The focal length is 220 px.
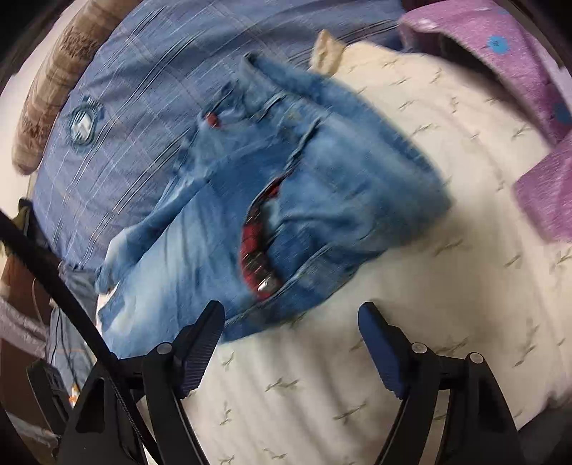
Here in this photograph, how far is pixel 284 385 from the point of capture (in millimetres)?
119

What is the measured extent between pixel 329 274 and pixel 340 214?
0.04 meters

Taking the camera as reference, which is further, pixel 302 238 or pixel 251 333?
pixel 251 333

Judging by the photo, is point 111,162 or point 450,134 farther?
point 111,162

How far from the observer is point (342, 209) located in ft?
0.35

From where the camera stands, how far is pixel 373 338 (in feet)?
0.28

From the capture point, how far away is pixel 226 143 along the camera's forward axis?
0.915 ft

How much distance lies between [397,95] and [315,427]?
0.954ft

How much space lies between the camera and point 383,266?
0.394 ft

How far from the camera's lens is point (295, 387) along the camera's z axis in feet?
0.38

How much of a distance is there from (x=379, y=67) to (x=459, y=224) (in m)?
0.23

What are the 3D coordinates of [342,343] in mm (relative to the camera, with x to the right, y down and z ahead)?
(30, 56, 114)

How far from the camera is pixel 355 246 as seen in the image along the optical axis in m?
0.11

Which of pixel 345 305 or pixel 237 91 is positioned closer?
pixel 345 305

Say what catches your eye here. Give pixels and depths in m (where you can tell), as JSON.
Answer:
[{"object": "brown patterned cushion", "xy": [54, 89]}, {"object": "jeans", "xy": [307, 200], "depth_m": 0.120}, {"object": "bed", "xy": [286, 363], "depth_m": 0.125}]

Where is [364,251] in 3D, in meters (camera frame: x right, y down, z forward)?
(0.038, 0.004, 0.110)

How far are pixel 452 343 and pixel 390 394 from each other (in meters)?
0.04

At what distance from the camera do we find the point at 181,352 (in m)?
0.07
